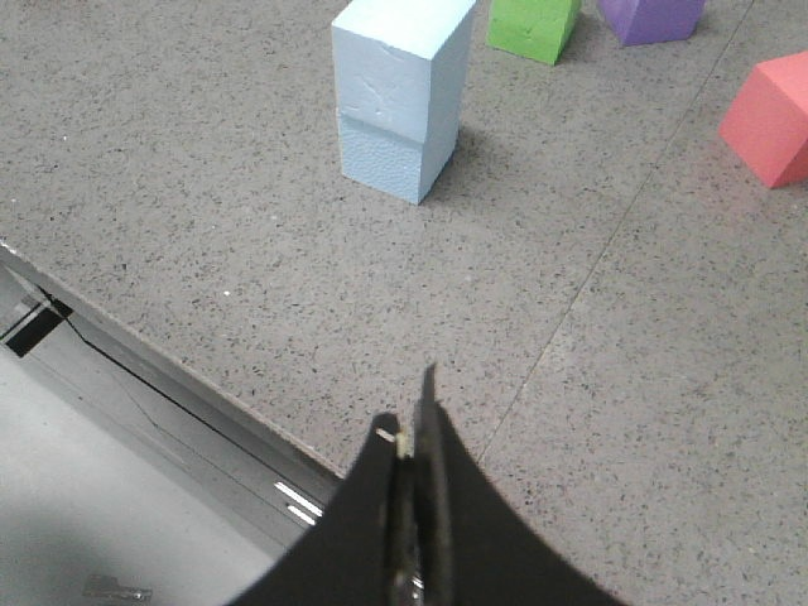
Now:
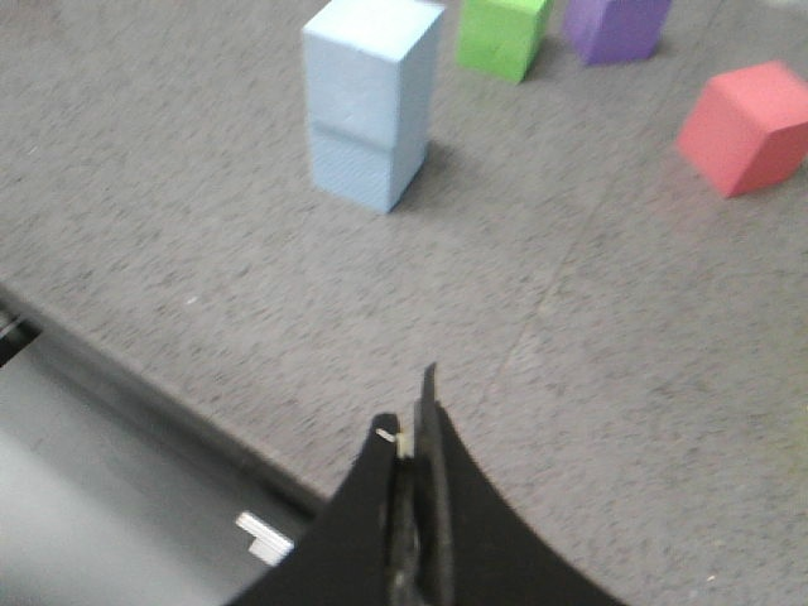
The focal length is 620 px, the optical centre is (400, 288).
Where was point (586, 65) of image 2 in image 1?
[623, 45]
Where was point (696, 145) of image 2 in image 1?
[738, 133]
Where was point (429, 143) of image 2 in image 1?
[460, 130]
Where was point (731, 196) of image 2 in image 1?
[774, 187]
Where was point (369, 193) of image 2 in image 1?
[399, 185]
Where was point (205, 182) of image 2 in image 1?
[236, 171]
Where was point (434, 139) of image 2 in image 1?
[466, 125]
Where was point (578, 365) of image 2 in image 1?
[613, 364]
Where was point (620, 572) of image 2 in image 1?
[653, 576]
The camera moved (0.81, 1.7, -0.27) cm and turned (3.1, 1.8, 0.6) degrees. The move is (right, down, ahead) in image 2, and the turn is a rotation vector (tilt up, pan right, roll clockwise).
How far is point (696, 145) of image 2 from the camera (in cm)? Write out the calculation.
Same point in image 1: (738, 133)
Lens distortion: small
Corrected for the turn = (738, 133) rotated by (-3.1, -1.8, -0.6) degrees = (708, 167)
Parallax in y = 167 - 145 = 22 px
Pixels from centre = 167 - 288 = -121 px
Depth = (focal length * move down - pixels from centre * move ahead) / parallax = (620 * 1.7 - (-121) * (-0.27)) / 22 = (1054 - 32.67) / 22 = 1021.33 / 22 = 46.4 cm
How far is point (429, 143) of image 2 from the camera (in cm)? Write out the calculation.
Same point in image 1: (460, 130)
Lens distortion: small
Corrected for the turn = (460, 130) rotated by (-3.1, -1.8, -0.6) degrees = (438, 165)
Parallax in y = 165 - 143 = 22 px
Pixels from centre = 165 - 288 = -123 px
Depth = (focal length * move down - pixels from centre * move ahead) / parallax = (620 * 1.7 - (-123) * (-0.27)) / 22 = (1054 - 33.21) / 22 = 1020.79 / 22 = 46.4 cm
